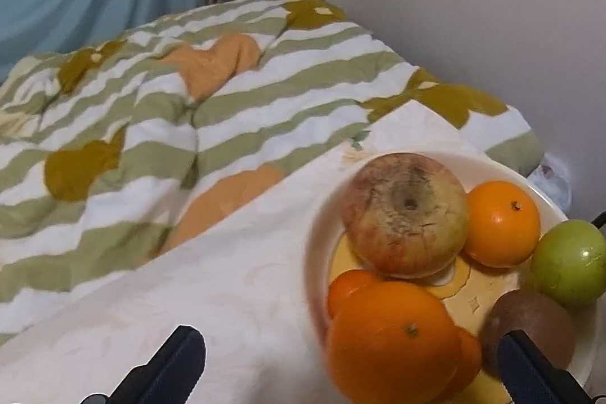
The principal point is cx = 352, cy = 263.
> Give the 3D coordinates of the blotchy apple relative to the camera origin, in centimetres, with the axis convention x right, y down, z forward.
(2.6, -0.7, 17.2)
